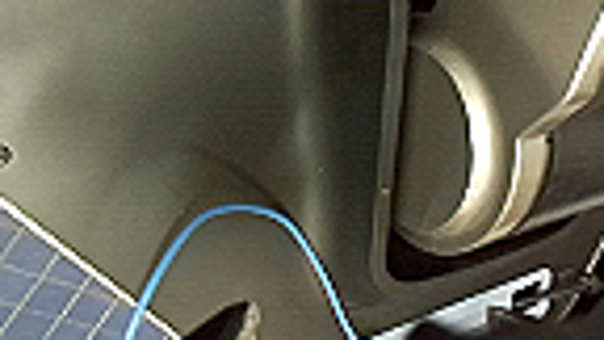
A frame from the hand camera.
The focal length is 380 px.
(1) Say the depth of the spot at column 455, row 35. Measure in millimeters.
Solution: 166 mm.
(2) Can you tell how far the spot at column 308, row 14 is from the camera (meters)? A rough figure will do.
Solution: 0.19 m.
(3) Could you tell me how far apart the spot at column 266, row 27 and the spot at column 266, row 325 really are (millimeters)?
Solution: 175 mm.
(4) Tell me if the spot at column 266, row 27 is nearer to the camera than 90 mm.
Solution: No.
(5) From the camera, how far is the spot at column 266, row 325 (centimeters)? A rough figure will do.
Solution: 23 cm.
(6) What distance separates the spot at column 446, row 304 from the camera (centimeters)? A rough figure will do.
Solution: 30 cm.
